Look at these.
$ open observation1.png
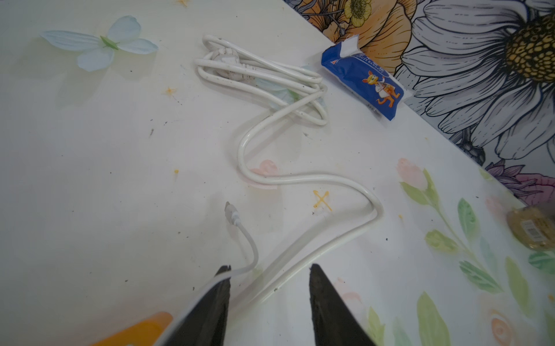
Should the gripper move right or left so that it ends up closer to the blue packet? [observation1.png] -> right
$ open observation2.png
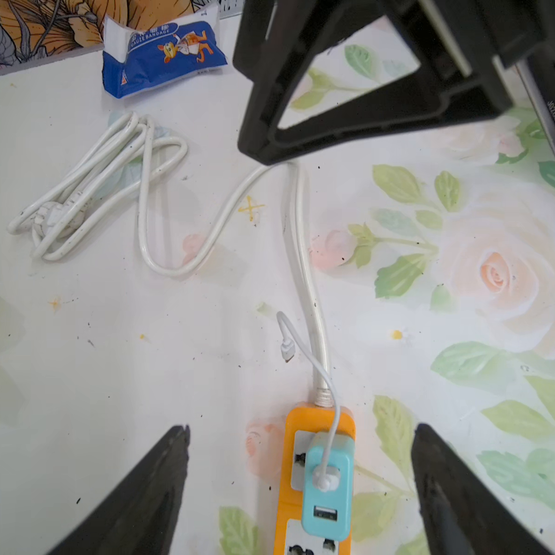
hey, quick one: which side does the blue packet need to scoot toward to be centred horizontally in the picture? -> right
